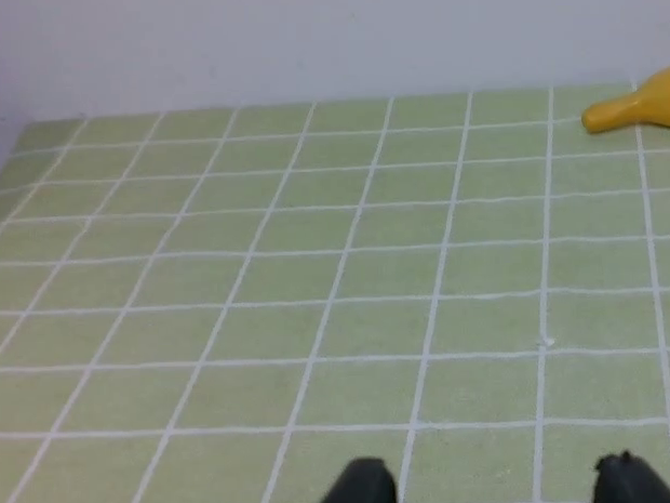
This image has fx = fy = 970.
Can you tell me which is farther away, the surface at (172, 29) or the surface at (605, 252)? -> The surface at (172, 29)
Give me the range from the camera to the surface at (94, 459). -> 0.370 m
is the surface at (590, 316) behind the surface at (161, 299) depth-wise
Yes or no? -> No
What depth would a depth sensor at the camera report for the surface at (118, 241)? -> 0.501 m
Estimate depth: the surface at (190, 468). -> 0.355 m
